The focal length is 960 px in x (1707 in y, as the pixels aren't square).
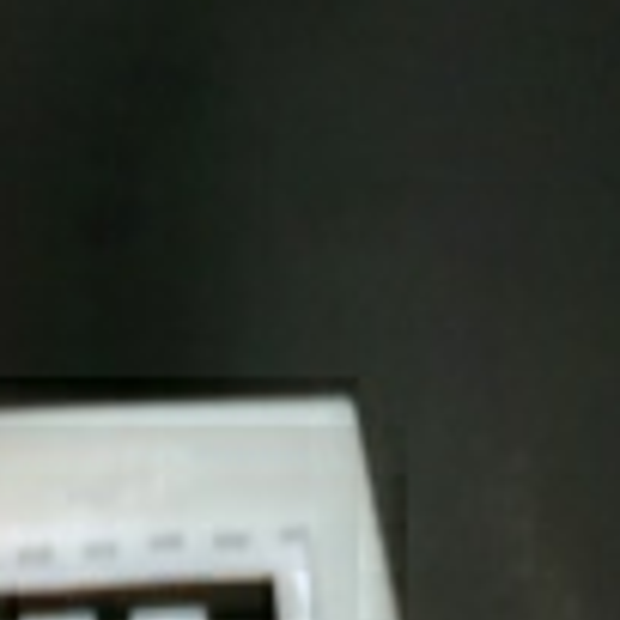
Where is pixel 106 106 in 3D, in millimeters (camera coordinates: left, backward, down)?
(25, -117, -14)

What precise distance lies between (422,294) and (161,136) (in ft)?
0.12

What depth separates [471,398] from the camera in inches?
5.12

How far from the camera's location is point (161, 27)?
0.378ft

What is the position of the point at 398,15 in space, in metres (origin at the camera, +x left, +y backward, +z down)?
(-0.011, -0.118, -0.020)

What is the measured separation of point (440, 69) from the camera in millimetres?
120

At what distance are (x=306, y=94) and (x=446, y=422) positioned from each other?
3.2 centimetres

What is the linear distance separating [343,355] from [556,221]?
0.093 ft

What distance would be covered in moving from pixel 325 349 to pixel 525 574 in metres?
0.04

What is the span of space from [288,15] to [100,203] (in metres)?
0.03

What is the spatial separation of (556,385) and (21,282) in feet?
0.23

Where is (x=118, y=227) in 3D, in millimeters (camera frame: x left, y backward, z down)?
(24, -120, -6)

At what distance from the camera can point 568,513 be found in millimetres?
135

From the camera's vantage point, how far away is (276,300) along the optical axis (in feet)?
0.41

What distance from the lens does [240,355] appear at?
125 mm

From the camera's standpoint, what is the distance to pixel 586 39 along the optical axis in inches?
4.77

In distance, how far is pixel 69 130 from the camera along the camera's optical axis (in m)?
0.12

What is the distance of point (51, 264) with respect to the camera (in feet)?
0.39
